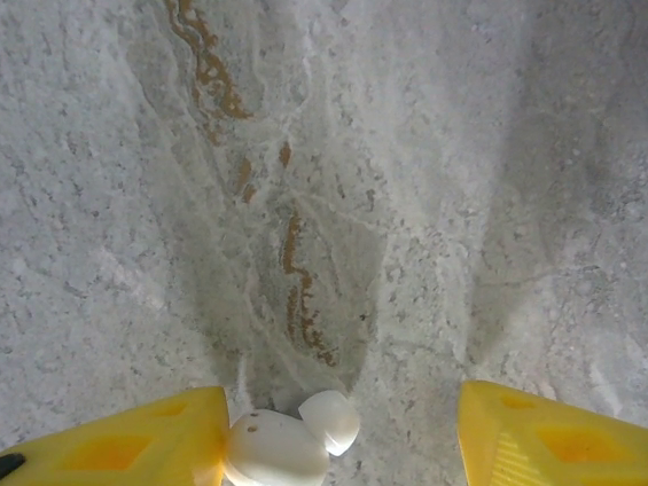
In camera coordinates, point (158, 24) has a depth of 8.7 cm.
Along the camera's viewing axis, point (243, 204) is 9.2 cm out.
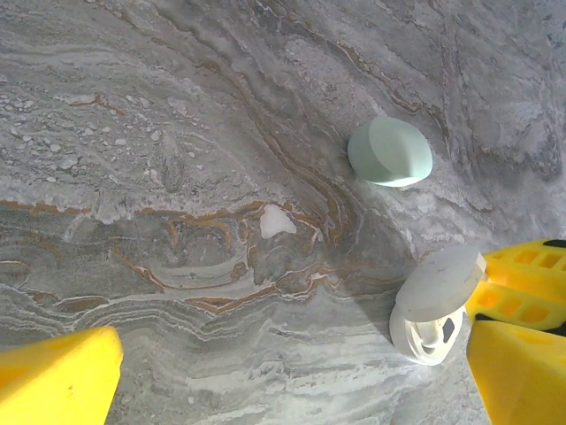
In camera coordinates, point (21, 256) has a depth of 12.2 cm.
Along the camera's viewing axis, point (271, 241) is 17.9 cm out.
